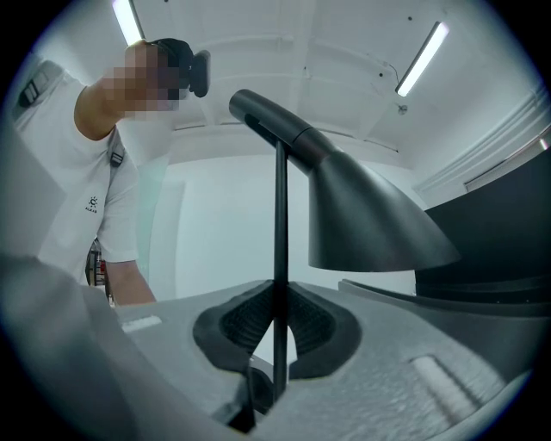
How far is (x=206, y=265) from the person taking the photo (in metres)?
1.321

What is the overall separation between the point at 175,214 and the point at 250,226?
1040 millimetres

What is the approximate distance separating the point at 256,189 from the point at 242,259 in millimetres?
865

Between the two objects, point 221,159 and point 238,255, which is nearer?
point 238,255

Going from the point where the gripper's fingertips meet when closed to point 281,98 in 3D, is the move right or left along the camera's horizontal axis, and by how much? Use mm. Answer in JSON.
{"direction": "right", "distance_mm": 82}

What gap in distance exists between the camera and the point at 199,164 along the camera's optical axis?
1675 mm

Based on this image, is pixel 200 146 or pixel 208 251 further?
pixel 200 146

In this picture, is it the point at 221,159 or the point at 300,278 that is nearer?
the point at 300,278

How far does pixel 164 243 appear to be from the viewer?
134.9 cm

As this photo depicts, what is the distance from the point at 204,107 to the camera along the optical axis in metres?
1.683

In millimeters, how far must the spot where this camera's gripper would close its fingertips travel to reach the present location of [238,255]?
1388

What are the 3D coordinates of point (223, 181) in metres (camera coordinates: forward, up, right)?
(1.613, 0.485, -0.717)

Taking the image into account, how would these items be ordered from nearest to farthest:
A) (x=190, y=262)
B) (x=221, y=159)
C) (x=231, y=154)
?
(x=190, y=262)
(x=221, y=159)
(x=231, y=154)

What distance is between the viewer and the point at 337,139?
2.186 meters

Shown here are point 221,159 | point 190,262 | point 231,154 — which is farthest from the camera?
point 231,154

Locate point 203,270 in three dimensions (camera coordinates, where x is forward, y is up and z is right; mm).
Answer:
(1306, -593, -842)

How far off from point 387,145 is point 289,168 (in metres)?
2.748

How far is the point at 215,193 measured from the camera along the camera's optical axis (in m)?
1.559

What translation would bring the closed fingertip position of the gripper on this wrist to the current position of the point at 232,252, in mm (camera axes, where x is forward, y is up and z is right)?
(1272, -335, -491)

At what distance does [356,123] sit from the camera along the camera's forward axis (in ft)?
6.867

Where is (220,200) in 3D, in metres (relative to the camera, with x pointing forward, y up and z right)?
(1.537, 0.221, -0.708)

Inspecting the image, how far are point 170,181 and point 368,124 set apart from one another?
3590 mm

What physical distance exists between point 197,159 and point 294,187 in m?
1.697

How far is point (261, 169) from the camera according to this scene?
1.694 m

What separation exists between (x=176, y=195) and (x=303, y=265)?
1.877 metres

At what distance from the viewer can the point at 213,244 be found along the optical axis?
1391 mm

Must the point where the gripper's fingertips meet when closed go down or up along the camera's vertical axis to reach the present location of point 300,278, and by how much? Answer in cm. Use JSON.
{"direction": "down", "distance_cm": 61.0}
